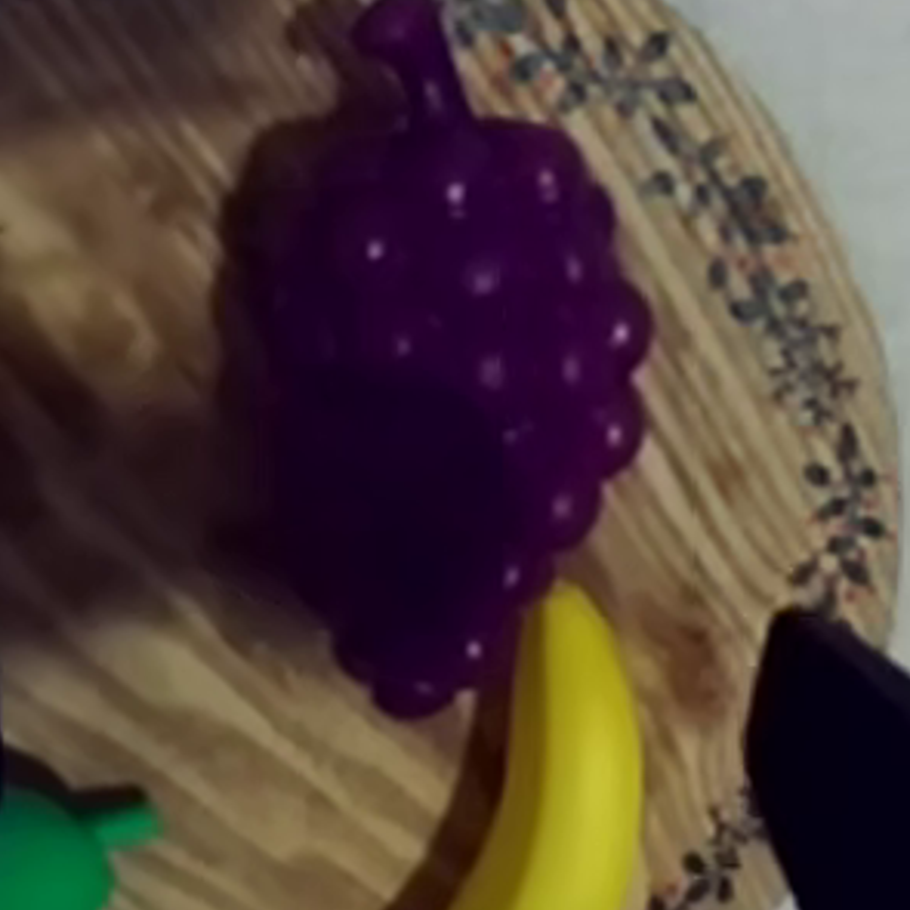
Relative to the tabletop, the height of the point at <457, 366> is 5.2 cm.
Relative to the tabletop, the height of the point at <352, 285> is 4.7 cm.
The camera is 24.1 cm above the tabletop.
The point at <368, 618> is 3.2 cm above the tabletop.
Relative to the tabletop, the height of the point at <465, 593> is 4.1 cm.
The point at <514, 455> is 5.0 cm above the tabletop.
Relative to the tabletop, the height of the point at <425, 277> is 5.1 cm.
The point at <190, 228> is 0.0 cm above the tabletop.
